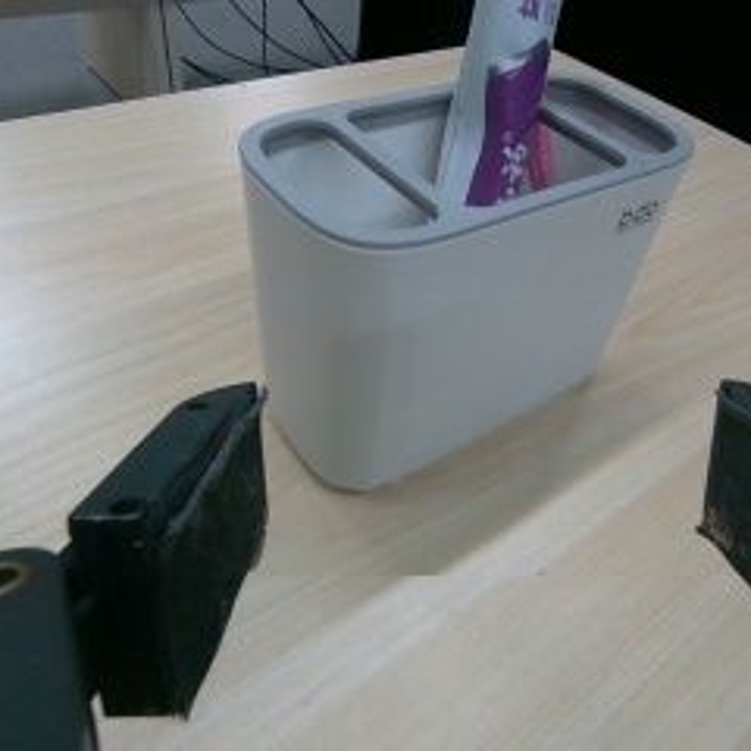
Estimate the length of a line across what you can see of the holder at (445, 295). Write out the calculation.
True size ≈ 16.6 cm
Edge pixels: (264, 339), (666, 116)
Size in the image = √((666 - 264)² + (339 - 116)²) = 460 px
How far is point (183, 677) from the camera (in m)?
0.07
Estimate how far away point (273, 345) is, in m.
0.23
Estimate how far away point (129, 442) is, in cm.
25.3
